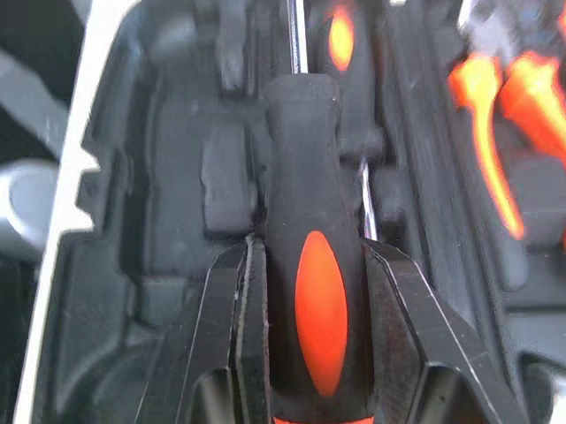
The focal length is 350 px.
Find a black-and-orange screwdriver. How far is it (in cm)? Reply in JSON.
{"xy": [318, 327], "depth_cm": 7.5}
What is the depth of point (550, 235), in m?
0.136
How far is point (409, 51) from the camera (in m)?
0.163
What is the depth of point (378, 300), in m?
0.074
